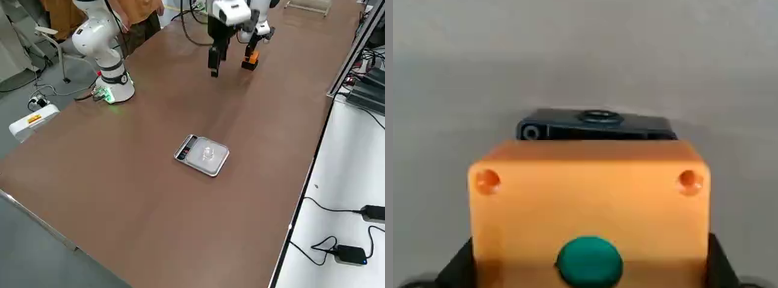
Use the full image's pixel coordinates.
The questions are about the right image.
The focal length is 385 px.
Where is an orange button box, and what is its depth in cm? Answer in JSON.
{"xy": [589, 242], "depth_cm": 12.5}
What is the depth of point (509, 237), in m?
0.124
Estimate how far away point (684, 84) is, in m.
0.192
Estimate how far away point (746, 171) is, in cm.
20.0
